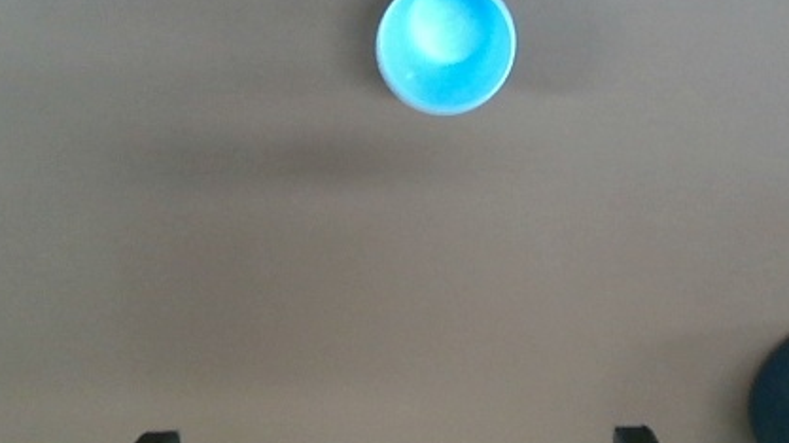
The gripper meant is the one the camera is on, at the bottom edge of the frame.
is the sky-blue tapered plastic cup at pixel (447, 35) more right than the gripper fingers yes
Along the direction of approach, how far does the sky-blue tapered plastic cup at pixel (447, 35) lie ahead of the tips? 31.9 cm
